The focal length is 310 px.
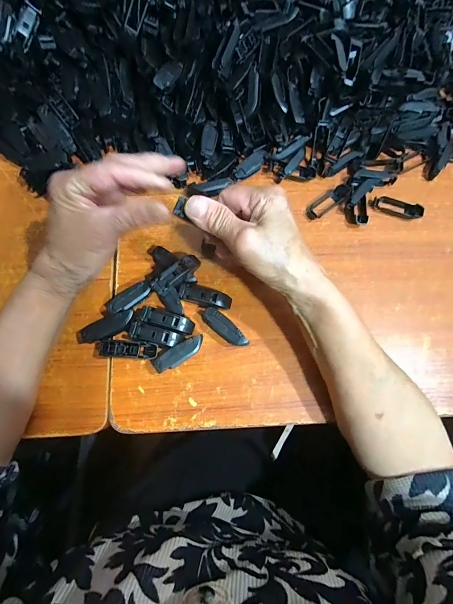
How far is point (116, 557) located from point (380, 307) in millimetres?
338

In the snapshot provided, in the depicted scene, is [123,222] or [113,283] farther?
[113,283]

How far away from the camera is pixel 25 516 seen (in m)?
0.72

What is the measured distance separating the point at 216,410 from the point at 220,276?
140 mm

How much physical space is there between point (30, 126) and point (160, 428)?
1.146 ft

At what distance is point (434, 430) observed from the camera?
0.853ft

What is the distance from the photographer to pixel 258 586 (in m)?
0.22

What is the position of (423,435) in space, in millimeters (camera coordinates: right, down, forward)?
(163, 110, 257)

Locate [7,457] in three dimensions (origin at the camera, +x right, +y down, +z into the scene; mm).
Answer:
(-198, 140, 281)

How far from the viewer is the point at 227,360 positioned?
0.32 meters

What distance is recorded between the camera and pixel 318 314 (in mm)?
264

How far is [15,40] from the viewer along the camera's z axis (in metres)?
0.34

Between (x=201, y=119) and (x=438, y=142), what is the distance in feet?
0.96

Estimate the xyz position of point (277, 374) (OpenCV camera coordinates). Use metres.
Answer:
(0.053, 0.074, 0.319)

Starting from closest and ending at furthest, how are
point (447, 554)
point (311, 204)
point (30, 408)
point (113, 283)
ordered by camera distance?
point (447, 554) → point (30, 408) → point (113, 283) → point (311, 204)

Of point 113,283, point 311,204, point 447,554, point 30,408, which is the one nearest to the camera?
point 447,554

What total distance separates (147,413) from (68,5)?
42.8 cm

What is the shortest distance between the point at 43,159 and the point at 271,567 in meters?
0.45

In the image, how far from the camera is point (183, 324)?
12.53 inches

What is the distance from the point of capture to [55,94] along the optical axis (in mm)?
337

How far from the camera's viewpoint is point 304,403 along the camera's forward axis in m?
0.31

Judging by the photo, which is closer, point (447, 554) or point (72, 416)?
point (447, 554)

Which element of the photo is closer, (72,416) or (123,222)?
(123,222)
